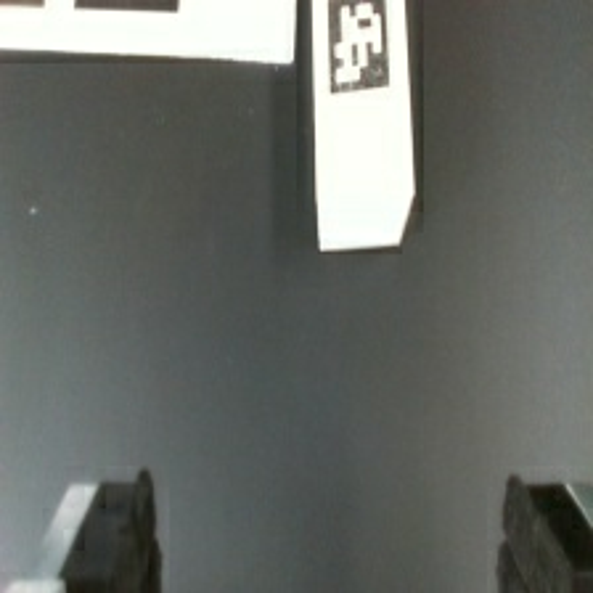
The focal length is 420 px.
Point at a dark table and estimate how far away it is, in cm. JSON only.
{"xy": [186, 319], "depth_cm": 16.1}
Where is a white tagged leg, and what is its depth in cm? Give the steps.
Position in the image: (366, 133)
Edges: (316, 126), (414, 123)
Apparent span = sqrt((414 - 316)^2 + (126 - 123)^2) = 98 px
Actual span: about 3.1 cm
Depth = focal length * actual span / apparent span = 420 * 3.1 / 98 = 13.3 cm
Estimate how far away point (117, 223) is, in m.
0.168
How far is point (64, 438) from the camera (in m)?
0.158
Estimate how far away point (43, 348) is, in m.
0.163
